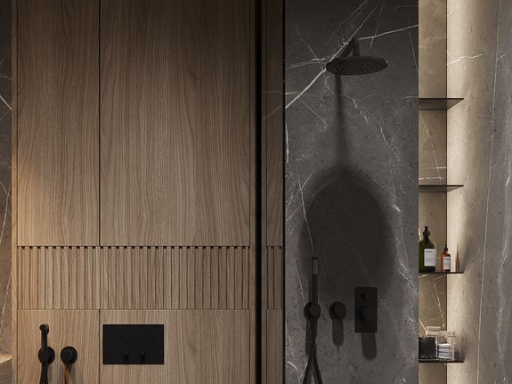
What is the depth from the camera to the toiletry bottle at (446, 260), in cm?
269.7
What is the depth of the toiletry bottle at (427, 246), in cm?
271.1
